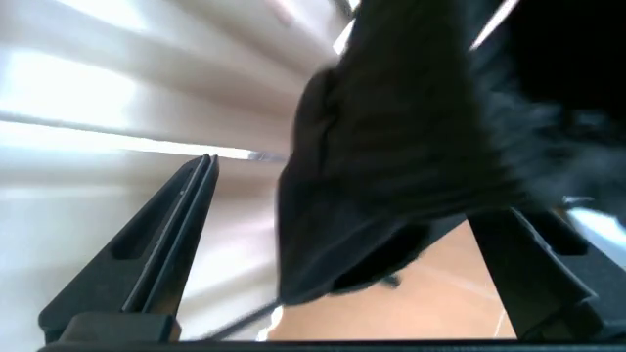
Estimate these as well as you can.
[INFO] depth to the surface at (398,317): 1.231 m
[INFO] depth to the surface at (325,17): 1.165 m
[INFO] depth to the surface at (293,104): 1.100 m
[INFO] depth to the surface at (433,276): 1.171 m
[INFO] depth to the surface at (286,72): 1.067 m
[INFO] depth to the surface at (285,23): 0.985 m
